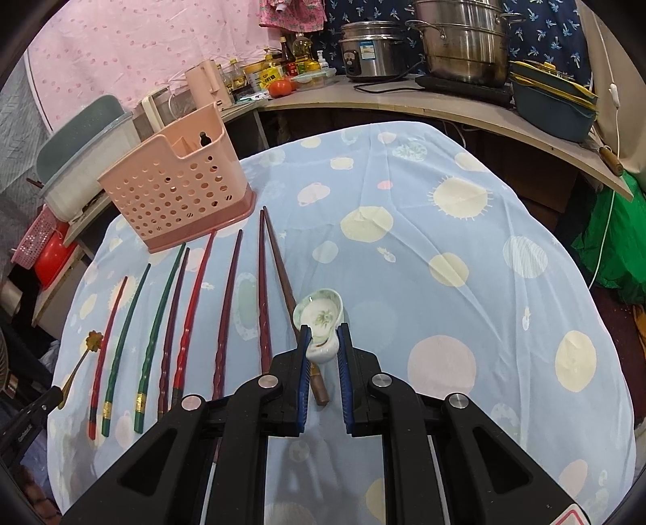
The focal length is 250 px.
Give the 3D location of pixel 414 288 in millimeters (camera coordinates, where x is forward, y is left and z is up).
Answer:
(183, -68, -13)

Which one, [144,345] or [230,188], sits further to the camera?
[230,188]

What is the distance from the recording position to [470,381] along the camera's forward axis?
12.9cm

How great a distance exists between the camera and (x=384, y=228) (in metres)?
0.230

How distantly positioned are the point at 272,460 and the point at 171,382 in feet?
0.371

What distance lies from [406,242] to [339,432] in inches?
6.39

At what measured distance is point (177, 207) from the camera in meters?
0.268

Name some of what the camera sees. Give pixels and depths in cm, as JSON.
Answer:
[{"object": "cloth", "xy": [404, 263], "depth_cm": 20.0}, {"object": "basket", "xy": [174, 190], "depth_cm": 25.3}]

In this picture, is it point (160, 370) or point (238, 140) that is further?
point (238, 140)

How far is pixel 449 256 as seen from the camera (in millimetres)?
193

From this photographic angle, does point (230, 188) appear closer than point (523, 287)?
No

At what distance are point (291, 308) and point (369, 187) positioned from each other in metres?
0.173

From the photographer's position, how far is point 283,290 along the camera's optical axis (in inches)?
8.31

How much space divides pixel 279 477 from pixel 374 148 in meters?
0.399

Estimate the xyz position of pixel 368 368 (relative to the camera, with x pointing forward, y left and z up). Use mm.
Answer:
(82, -15, -34)

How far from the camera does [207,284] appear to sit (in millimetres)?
239

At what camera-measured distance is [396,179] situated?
11.08 inches

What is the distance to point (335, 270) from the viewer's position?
0.212 m
